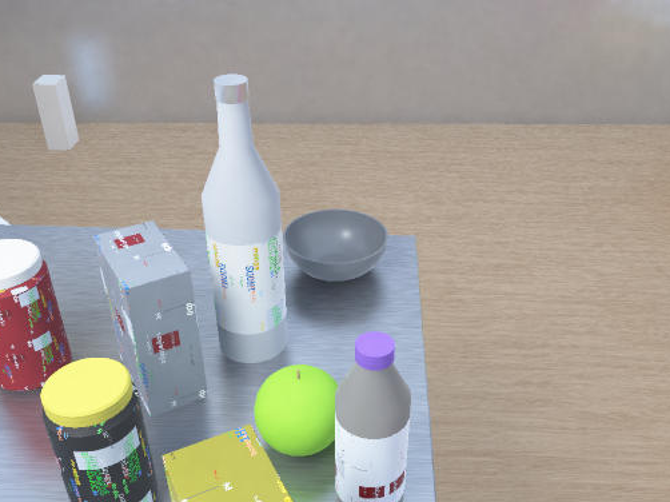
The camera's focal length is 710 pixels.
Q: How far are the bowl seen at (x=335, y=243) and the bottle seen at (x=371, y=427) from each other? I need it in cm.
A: The distance is about 44.8 cm.
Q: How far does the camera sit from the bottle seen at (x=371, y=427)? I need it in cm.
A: Maybe 53.3 cm.
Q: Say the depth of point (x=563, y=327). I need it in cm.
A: It's about 203.5 cm away.
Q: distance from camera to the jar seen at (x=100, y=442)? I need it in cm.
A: I'd estimate 53.6 cm.
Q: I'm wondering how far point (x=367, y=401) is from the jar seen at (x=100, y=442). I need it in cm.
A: I'd say 20.3 cm.
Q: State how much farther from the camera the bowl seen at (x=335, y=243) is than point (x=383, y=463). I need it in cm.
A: Depth difference is 40.0 cm.
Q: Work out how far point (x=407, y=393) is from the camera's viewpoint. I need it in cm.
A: Somewhere near 54.8 cm.
